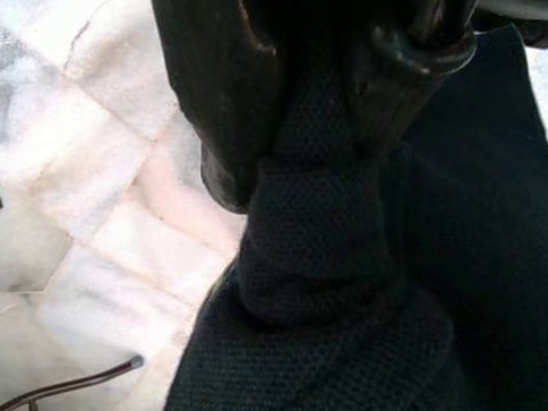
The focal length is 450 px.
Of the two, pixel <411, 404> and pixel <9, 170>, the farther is pixel <9, 170>.
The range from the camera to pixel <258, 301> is 6.6cm.
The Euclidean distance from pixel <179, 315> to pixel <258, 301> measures 90.0cm.
